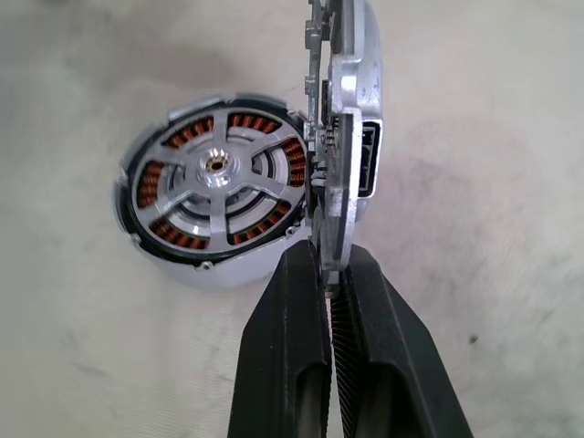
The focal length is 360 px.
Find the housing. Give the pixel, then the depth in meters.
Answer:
(217, 208), 0.141 meters

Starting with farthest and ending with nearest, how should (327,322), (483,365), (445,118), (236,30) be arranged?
(236,30) → (445,118) → (483,365) → (327,322)

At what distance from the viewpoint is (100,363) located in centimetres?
14.5

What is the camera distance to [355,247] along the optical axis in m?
0.08

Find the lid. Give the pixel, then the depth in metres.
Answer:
(346, 147), 0.069 metres

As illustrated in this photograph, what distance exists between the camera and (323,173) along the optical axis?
90 mm

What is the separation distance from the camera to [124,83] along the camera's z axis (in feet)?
0.74

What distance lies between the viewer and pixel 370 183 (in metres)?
0.07

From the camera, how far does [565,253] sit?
0.464ft

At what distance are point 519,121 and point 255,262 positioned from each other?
5.65 inches

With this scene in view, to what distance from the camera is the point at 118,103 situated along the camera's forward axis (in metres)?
0.22

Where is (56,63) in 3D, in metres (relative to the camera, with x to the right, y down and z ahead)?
(-0.162, -0.109, 0.246)

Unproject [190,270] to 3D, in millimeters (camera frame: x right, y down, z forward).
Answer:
(-38, 20, 140)

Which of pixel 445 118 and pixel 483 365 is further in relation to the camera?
pixel 445 118

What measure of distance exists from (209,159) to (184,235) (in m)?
0.03

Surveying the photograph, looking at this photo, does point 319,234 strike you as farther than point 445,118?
No

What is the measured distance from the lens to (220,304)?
0.15m

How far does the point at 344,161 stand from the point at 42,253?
0.17 m

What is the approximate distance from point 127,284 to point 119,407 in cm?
5.0
